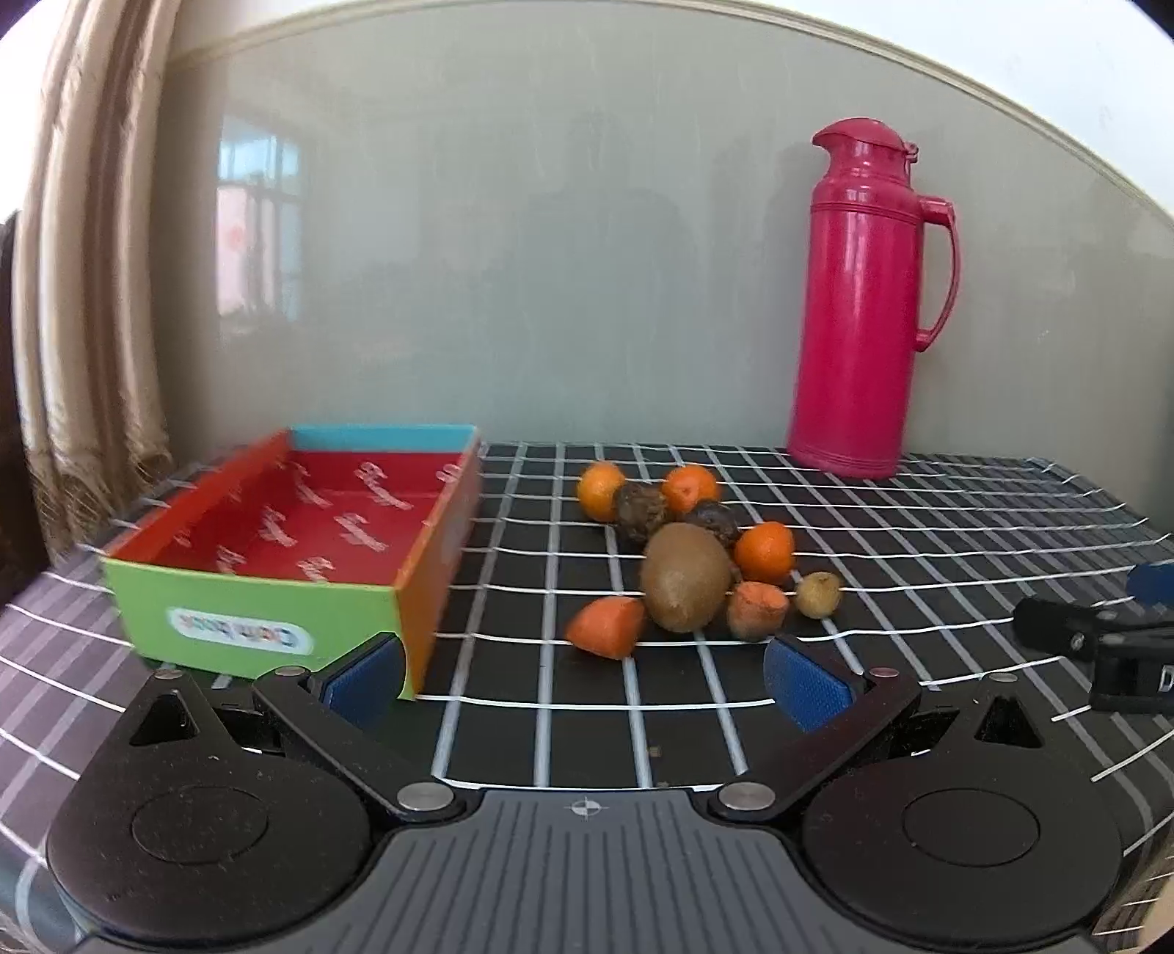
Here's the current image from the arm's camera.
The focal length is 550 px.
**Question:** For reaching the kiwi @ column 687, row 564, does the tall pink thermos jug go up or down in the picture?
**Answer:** down

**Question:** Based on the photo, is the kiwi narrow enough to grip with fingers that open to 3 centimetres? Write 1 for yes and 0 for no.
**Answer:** 0

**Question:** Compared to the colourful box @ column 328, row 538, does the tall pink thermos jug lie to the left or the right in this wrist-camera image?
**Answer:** right

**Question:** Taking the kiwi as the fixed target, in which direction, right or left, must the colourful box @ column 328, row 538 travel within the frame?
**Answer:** right

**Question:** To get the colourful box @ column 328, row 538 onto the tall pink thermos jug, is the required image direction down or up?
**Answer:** up

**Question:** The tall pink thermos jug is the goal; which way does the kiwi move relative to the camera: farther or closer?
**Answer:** farther

